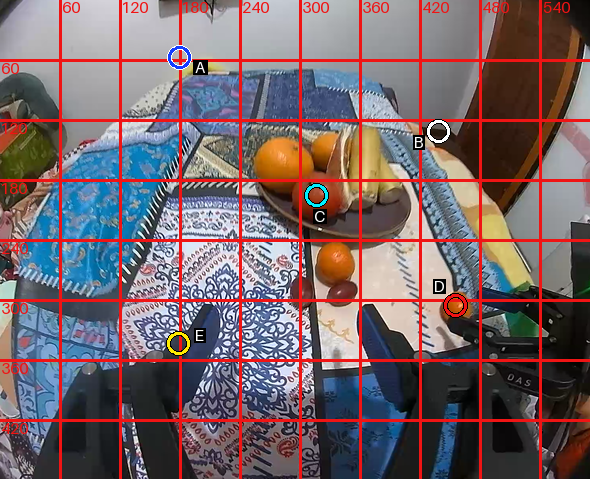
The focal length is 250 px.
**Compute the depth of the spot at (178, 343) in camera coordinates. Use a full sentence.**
In camera coordinates, the spot at (178, 343) has a depth of 3 inches.

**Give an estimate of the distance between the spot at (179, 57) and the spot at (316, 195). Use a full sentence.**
The distance separating the spot at (179, 57) and the spot at (316, 195) is roughly 50 inches.

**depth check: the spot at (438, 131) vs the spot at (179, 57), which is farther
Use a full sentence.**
Depth comparison of the spot at (438, 131) and the spot at (179, 57): the farther is the spot at (438, 131).

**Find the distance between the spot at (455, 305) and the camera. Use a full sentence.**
The range from the camera to the spot at (455, 305) is 8 inches.

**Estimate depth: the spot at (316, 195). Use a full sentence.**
The camera is separated from the spot at (316, 195) by 9 inches.

